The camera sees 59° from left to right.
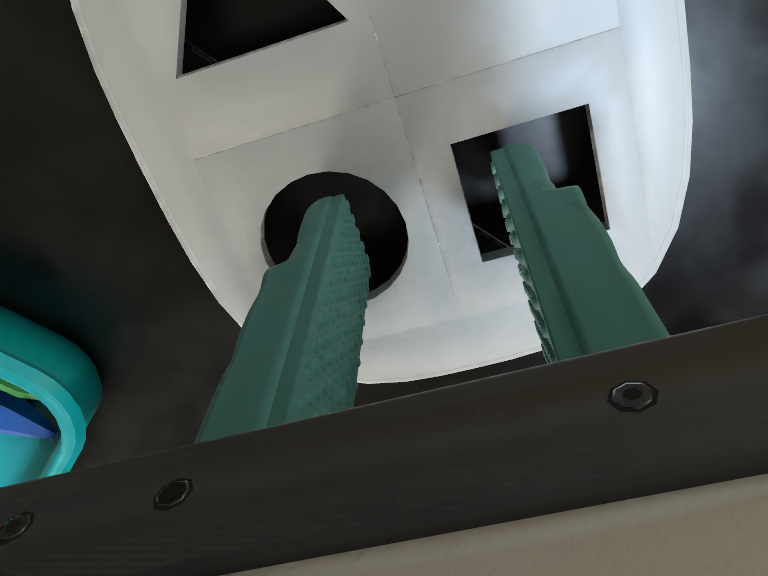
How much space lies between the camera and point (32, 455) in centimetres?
26.2

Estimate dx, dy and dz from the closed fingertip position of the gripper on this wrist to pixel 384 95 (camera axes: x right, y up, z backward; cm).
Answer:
(-1.2, 2.7, 1.8)

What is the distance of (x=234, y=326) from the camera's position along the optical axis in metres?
0.234

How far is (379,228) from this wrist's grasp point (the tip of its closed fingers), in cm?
3.3

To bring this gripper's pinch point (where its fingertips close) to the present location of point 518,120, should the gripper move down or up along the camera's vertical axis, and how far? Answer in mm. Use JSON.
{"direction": "up", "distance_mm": 21}

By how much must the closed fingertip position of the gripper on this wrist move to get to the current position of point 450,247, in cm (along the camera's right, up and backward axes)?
(0.6, -1.0, -0.1)

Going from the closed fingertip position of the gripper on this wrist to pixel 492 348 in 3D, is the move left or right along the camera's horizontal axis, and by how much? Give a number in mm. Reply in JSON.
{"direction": "right", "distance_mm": 21}

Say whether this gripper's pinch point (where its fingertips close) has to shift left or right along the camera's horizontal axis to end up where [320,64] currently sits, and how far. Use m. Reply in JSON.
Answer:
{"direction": "left", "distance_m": 0.027}

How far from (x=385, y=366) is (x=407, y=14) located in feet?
0.330

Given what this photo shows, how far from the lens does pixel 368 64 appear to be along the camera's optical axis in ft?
0.534

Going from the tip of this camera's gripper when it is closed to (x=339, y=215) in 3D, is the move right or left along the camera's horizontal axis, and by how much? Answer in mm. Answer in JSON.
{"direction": "left", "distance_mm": 23}

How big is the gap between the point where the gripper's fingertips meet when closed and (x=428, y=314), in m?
0.031

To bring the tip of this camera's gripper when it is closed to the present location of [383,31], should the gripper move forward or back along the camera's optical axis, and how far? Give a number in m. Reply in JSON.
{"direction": "back", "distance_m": 0.025}

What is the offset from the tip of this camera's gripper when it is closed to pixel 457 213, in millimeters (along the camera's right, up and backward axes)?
(8, -1, 4)

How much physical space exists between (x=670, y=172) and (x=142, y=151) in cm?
13.6

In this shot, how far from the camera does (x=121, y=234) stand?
0.218m

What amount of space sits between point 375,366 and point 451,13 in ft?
0.336

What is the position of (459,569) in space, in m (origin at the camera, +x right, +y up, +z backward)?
(0.006, -0.023, -0.055)

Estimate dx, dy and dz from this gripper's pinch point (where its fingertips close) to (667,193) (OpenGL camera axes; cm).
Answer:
(6.2, 0.4, 0.8)

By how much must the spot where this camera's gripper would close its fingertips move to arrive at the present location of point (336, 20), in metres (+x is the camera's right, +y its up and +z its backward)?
(-0.025, 0.052, 0.000)
